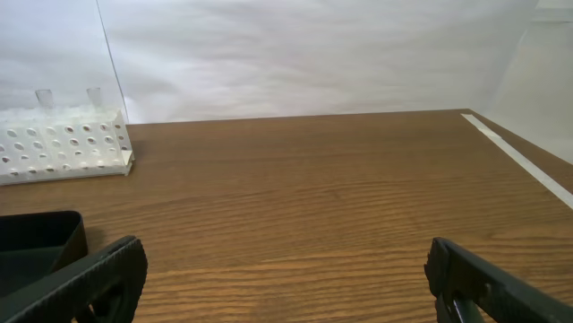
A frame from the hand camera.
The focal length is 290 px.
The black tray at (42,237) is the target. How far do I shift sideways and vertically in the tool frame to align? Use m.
Left by 0.267 m / down by 0.146 m
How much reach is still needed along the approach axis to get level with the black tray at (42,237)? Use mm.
163 mm
